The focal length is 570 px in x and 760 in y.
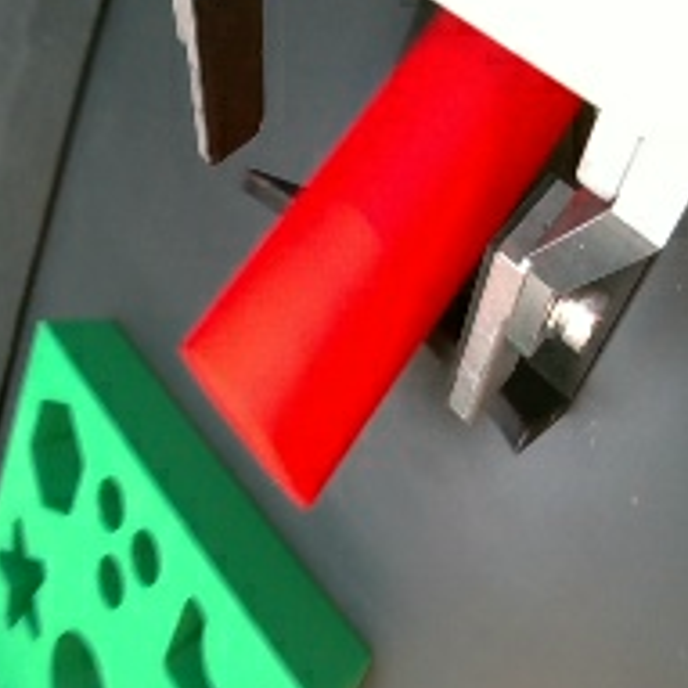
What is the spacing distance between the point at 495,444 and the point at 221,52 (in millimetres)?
160

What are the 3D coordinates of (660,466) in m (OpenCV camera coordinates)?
(0.114, 0.033, 0.210)

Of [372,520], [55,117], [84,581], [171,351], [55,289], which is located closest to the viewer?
[372,520]

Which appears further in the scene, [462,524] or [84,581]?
[84,581]

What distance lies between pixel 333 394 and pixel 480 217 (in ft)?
0.19

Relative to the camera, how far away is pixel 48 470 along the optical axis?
33.2 cm

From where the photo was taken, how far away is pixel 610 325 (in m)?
0.21

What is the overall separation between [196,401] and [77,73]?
0.605ft

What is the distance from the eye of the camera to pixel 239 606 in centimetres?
24.7

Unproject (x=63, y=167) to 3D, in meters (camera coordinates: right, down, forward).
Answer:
(-0.197, -0.093, 0.383)

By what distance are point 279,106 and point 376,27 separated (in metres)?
0.06

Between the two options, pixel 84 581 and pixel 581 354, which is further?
pixel 84 581

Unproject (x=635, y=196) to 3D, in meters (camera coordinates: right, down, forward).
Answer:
(0.048, -0.018, 0.096)

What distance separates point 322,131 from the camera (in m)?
0.28

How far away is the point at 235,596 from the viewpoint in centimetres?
25.0

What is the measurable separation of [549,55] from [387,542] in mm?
216

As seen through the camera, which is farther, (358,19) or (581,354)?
(358,19)

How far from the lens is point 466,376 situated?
137mm

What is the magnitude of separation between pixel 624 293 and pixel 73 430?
313 mm

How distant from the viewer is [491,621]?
24.1cm

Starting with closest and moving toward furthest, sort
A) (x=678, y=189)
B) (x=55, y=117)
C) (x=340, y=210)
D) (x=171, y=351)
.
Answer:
(x=678, y=189) → (x=340, y=210) → (x=171, y=351) → (x=55, y=117)

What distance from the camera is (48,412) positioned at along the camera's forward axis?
0.33m

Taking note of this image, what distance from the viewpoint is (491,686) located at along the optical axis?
24.2cm
